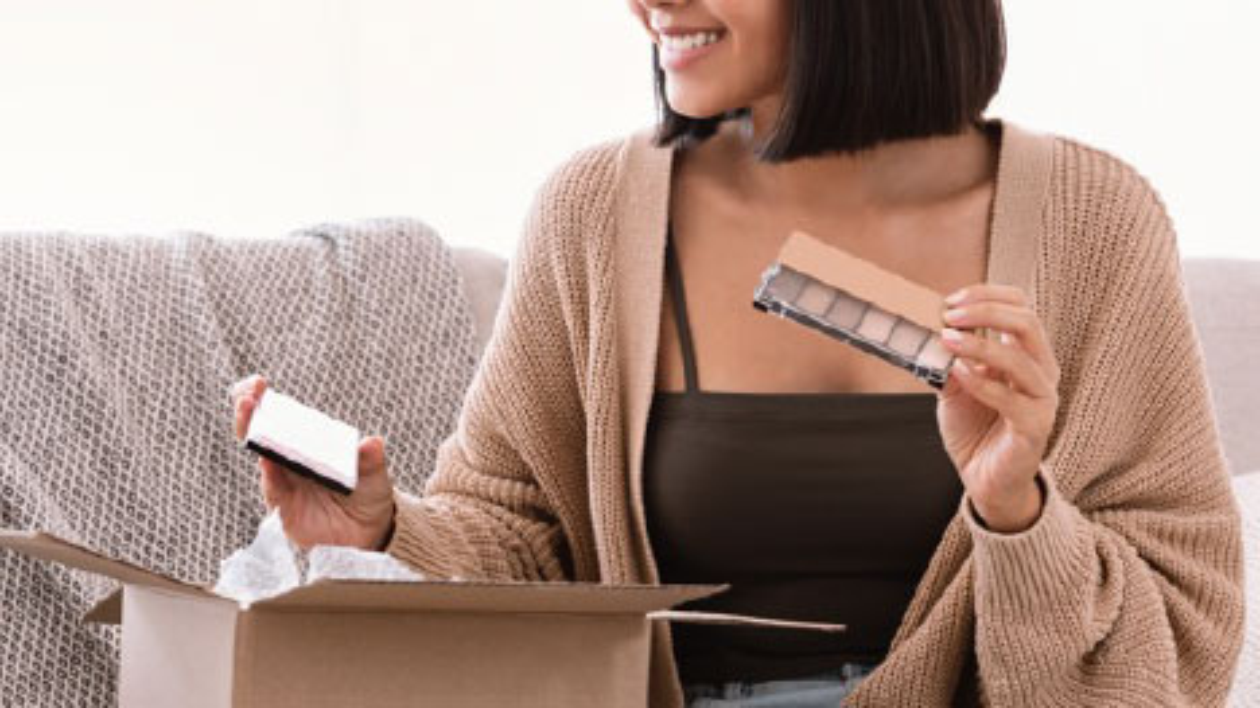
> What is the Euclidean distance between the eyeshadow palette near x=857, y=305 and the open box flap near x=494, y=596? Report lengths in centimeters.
around 38.0 centimeters
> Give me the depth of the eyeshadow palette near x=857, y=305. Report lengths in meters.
around 2.101 meters
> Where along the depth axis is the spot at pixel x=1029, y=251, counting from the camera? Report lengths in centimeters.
around 254.7 centimeters
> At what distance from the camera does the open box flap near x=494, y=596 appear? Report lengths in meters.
around 1.881 meters
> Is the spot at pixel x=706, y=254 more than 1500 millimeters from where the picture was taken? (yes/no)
yes
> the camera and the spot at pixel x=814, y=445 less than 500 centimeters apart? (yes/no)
yes
